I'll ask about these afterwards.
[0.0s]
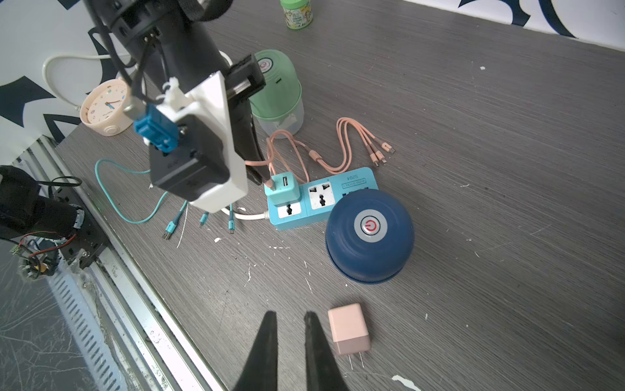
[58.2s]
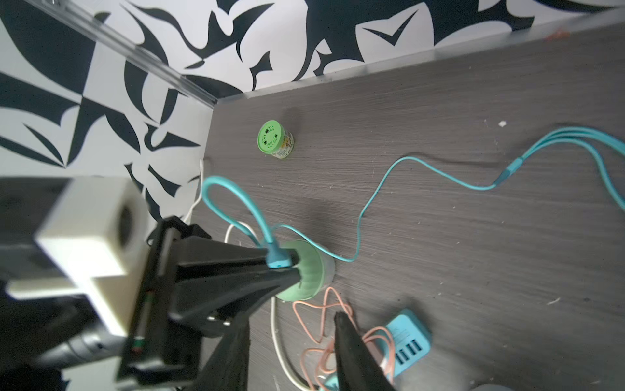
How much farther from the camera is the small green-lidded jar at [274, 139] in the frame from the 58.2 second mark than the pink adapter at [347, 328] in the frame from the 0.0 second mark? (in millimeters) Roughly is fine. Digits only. 210
